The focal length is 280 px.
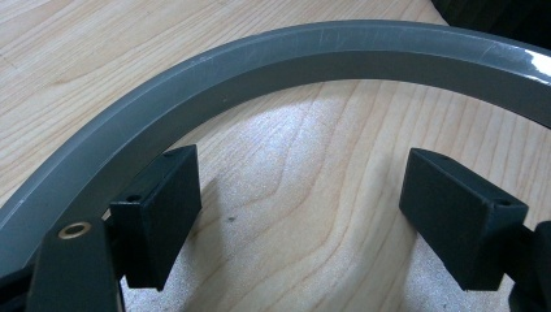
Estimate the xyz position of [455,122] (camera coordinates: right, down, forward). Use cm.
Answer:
(7.7, -1.4, 12.0)

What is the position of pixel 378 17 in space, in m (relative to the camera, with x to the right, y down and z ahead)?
(0.056, -0.075, 0.152)

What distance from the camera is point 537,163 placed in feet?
0.366

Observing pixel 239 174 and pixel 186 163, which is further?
pixel 239 174

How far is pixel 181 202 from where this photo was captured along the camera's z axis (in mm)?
78

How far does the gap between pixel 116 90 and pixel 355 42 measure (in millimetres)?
106

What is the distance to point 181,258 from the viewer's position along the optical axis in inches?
3.69

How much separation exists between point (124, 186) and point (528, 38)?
0.171 m

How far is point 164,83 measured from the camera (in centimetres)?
10.0

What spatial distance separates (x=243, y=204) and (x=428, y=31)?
0.102m

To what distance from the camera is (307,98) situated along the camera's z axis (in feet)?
0.410

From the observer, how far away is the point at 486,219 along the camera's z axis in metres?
0.061

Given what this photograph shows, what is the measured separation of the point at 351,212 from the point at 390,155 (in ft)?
0.098

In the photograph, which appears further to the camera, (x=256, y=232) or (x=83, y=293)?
(x=256, y=232)

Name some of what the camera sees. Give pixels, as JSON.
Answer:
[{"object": "flat grey plastic ring", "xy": [273, 59]}]

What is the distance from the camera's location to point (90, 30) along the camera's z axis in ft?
0.474

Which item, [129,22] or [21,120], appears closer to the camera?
[21,120]

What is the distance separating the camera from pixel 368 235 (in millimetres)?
98
